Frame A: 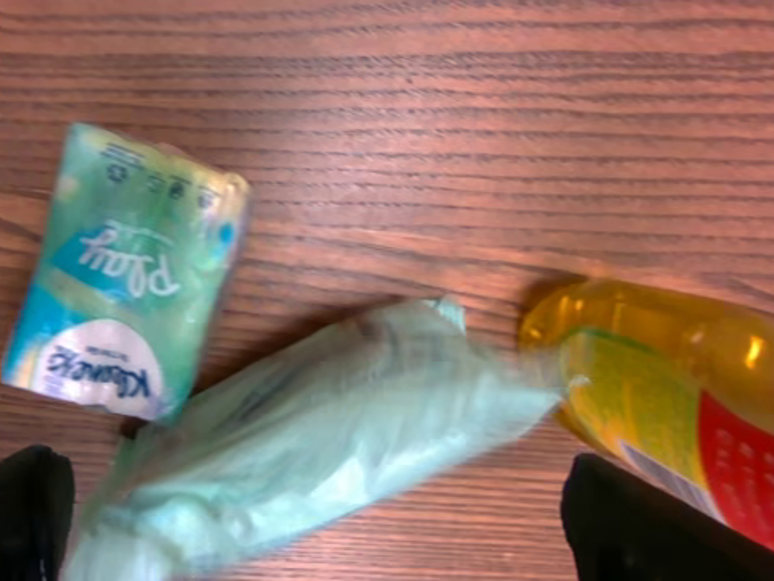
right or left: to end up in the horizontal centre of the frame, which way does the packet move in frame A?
right
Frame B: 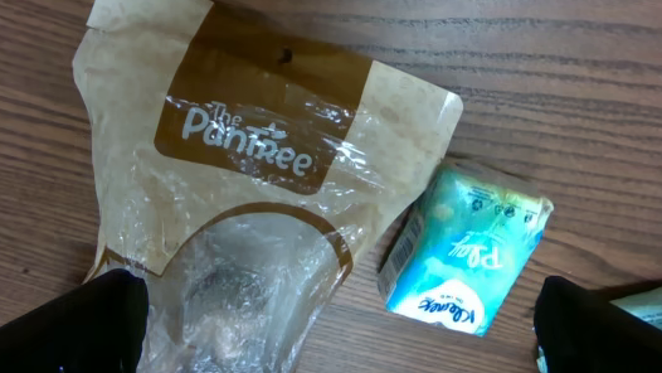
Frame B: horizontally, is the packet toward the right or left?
right
